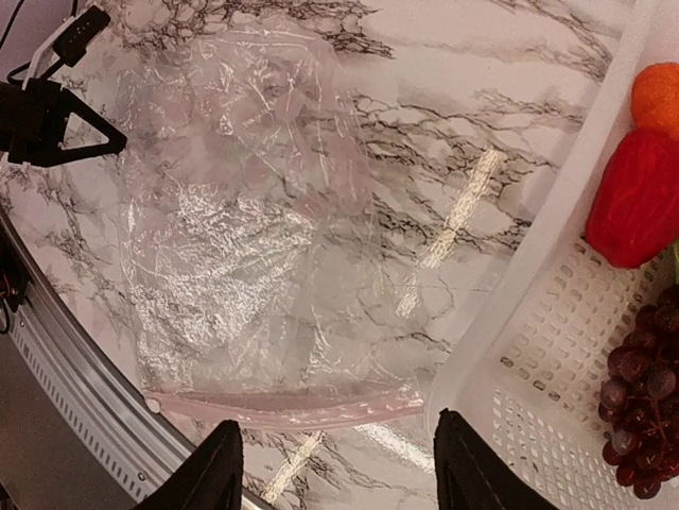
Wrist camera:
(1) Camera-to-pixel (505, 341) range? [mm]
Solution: 231 millimetres.
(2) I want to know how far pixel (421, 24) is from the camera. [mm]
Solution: 266 millimetres.
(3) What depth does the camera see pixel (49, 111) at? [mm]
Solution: 208 millimetres.
